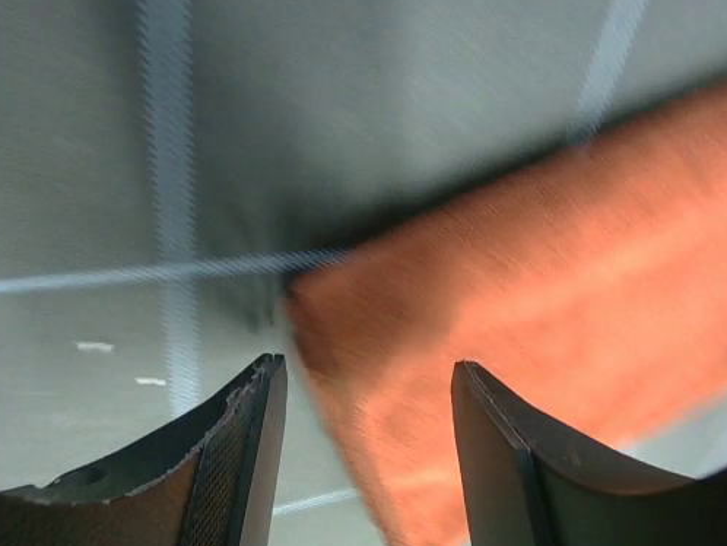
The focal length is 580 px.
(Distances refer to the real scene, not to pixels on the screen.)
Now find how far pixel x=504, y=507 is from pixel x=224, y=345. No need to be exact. Roughly 3 inches.
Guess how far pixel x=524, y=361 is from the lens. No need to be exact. Pixel x=524, y=361 sits about 7 inches away.
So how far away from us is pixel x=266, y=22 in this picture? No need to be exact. The camera is 4 inches from pixel x=266, y=22.
